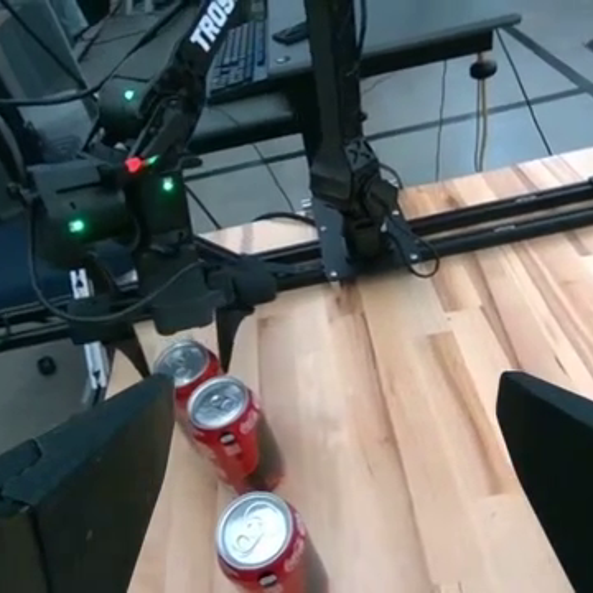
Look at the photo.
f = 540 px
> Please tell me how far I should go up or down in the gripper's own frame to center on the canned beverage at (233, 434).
Down by 20.5 centimeters
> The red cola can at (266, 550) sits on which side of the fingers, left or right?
Left
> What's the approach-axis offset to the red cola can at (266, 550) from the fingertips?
17.8 centimeters
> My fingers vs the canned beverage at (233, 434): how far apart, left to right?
Left by 6.0 centimeters
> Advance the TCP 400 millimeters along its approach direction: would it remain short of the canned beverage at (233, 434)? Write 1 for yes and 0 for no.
0
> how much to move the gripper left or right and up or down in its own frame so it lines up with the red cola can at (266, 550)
Left by 2.8 centimeters; down by 22.6 centimeters
